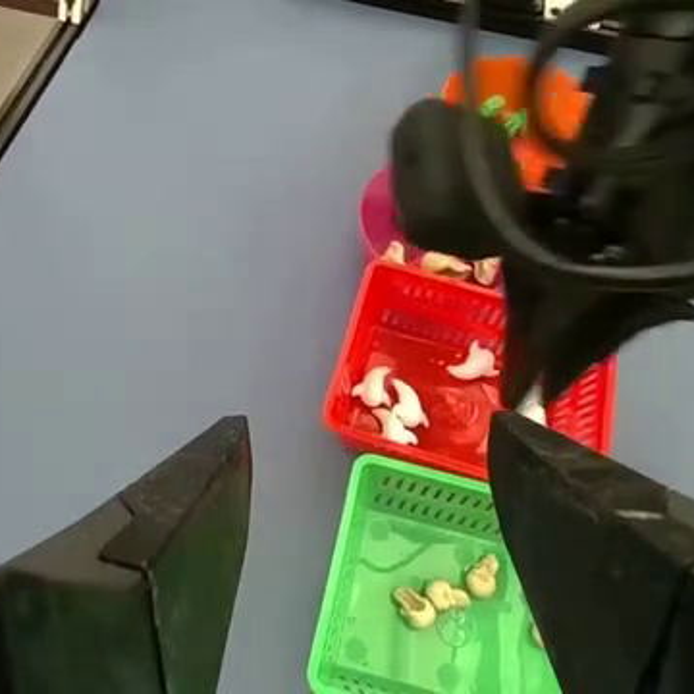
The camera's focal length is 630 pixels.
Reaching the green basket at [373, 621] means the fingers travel 23 mm right, 199 mm down and 166 mm forward.
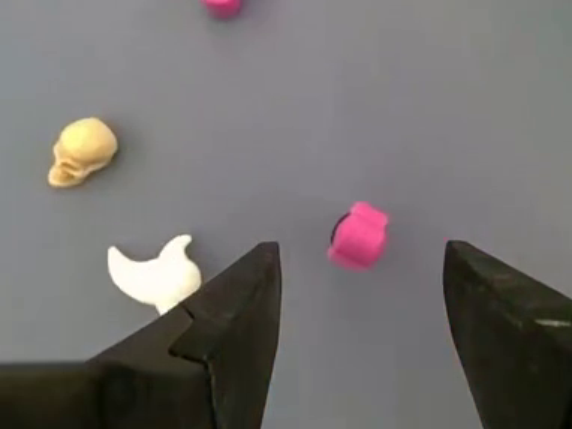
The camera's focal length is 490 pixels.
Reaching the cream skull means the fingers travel 81 mm left, 13 mm up and 42 mm forward.
